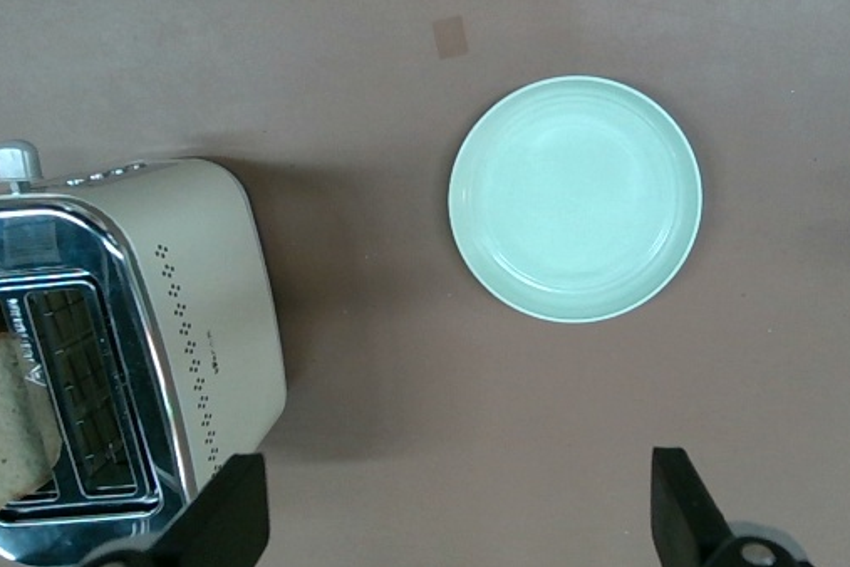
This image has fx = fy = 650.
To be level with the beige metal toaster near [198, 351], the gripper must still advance twenty-six centimetres.
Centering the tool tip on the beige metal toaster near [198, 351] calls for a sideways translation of nineteen centimetres left.
